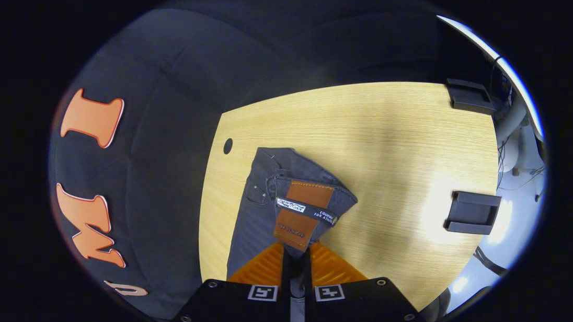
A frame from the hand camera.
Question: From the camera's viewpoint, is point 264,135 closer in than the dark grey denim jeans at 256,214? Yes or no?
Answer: no

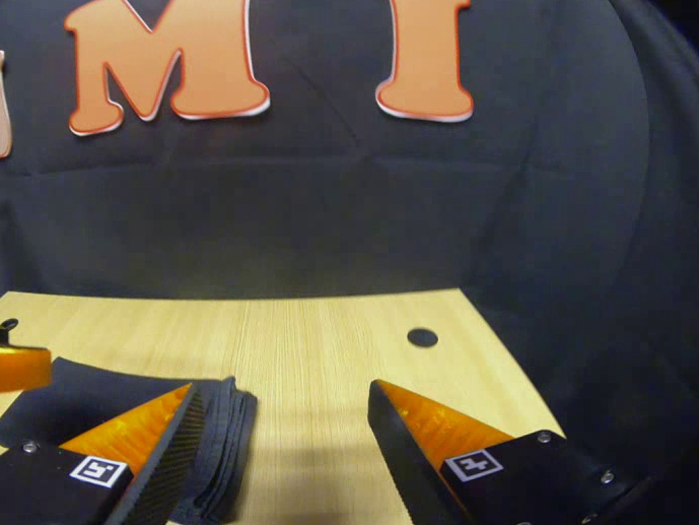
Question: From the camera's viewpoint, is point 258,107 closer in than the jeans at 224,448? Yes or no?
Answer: no

